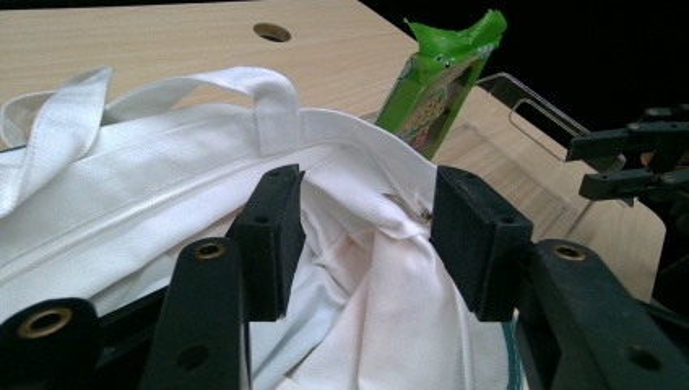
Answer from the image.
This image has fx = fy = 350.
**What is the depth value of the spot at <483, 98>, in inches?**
It's roughly 20.7 inches from the lens.

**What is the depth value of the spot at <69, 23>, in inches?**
It's roughly 13.6 inches from the lens.

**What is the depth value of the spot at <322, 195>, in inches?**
It's roughly 8.9 inches from the lens.

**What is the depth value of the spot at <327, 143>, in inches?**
It's roughly 8.5 inches from the lens.

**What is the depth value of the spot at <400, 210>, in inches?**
It's roughly 8.3 inches from the lens.

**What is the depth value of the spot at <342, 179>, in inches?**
It's roughly 8.7 inches from the lens.

